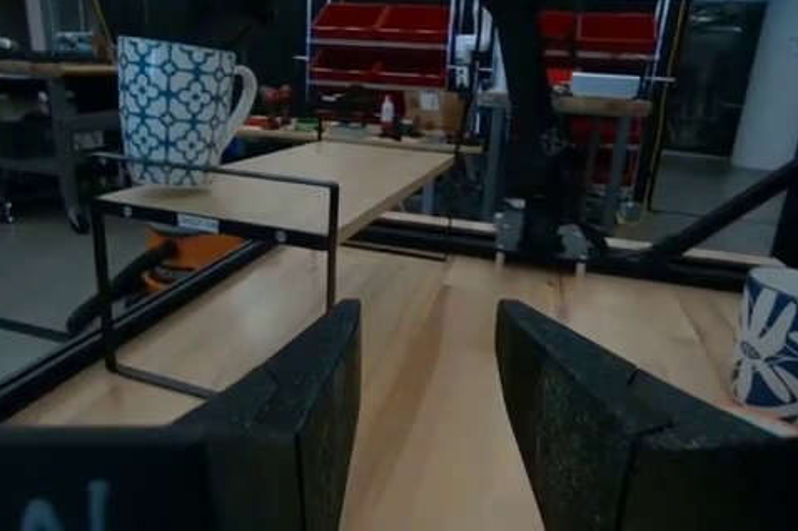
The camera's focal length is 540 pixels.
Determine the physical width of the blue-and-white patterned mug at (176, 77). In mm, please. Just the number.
97
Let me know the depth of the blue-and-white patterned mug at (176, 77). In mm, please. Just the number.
376
